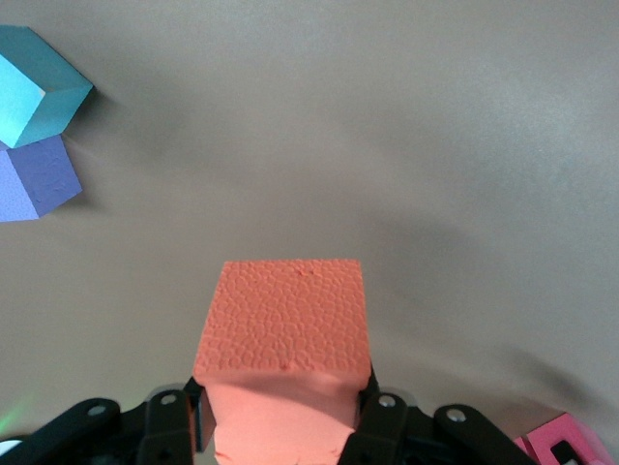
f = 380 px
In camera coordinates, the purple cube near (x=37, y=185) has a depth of 0.313 meters.
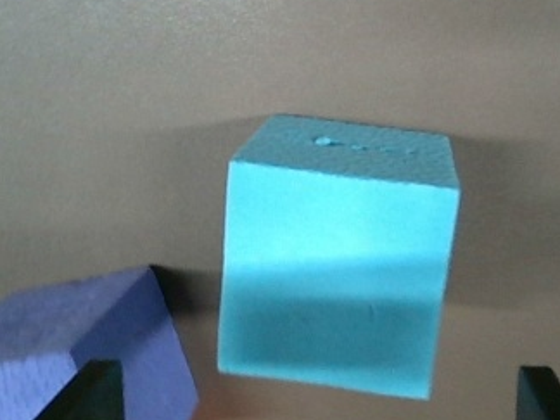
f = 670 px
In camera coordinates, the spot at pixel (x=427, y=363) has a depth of 0.183 meters.
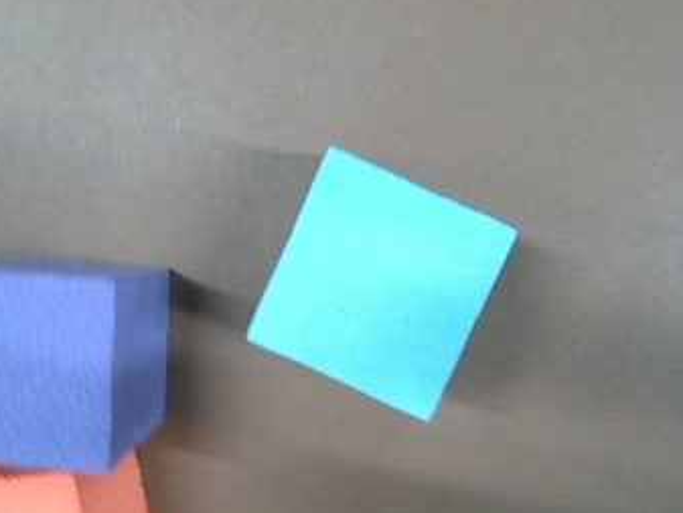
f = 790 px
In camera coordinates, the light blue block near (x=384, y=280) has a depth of 0.227 meters.
